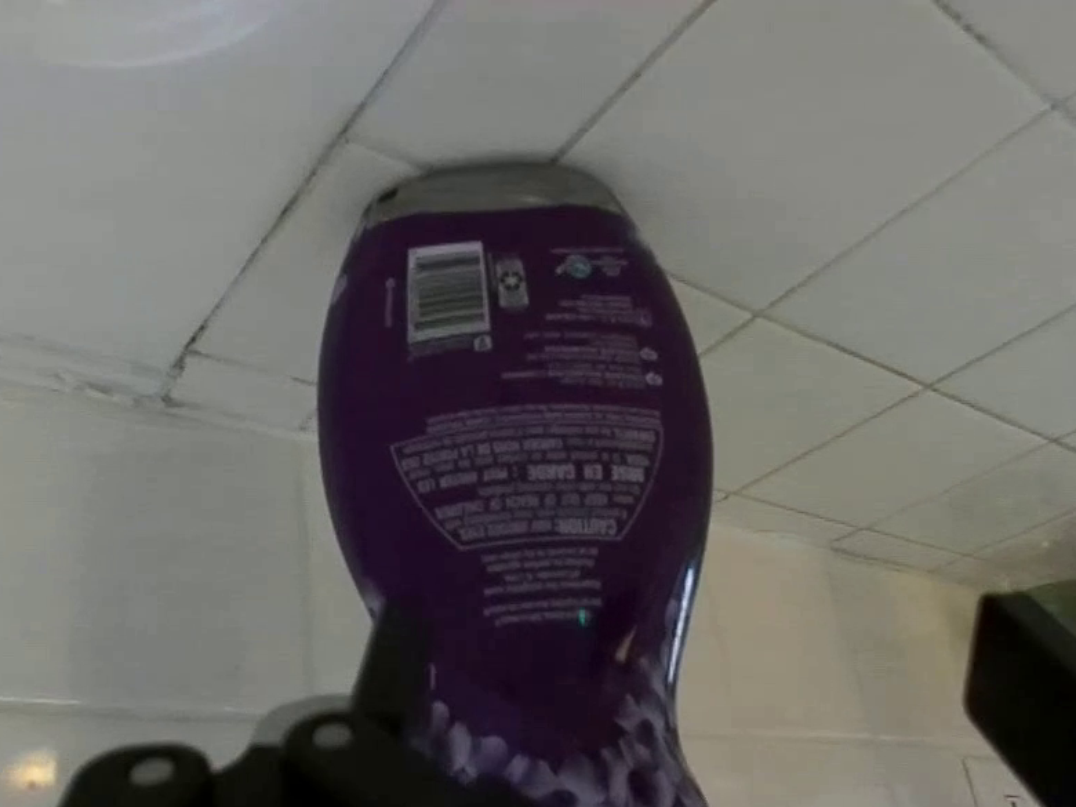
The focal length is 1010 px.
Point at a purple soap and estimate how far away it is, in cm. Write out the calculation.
Location: (513, 395)
Endpoints: (332, 517), (707, 513)
Span in the image = √((707 − 332)² + (517 − 513)²) = 375 px
True span ≈ 9.3 cm
Depth = focal length × true span ÷ span in the image = 1010 × 9.3 ÷ 375 = 25.0 cm
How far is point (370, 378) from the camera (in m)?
0.26
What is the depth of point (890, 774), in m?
0.54
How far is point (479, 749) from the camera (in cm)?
21.3
